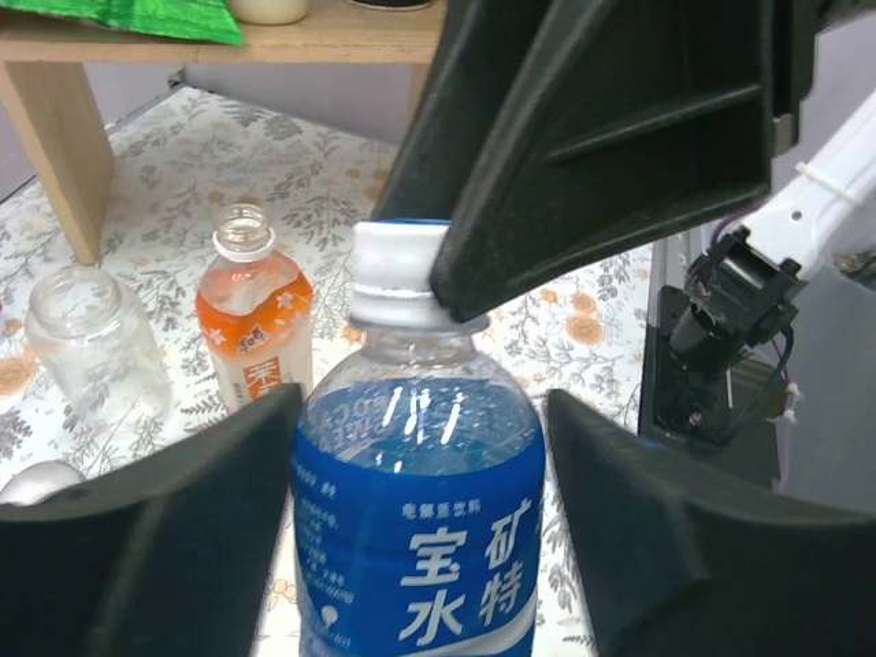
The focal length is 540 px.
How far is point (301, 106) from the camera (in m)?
0.78
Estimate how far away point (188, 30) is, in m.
0.40
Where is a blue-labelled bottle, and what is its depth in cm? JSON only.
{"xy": [418, 451], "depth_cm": 10.7}
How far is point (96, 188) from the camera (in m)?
0.57
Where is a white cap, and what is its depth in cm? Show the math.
Position in the image: (393, 252)
Opposite edges: (418, 328), (424, 220)
Size in the image = sqrt((424 - 418)^2 + (328 - 220)^2) = 108 px
Real size ≈ 2.2 cm
Depth = focal length * real size / size in the image = 540 * 2.2 / 108 = 11.0 cm
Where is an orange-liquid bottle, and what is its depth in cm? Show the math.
Position in the image: (253, 301)
Opposite edges: (199, 316), (310, 289)
Size in the image = sqrt((310 - 199)^2 + (316 - 289)^2) = 114 px
Real size ≈ 6.6 cm
Depth = focal length * real size / size in the image = 540 * 6.6 / 114 = 31.3 cm
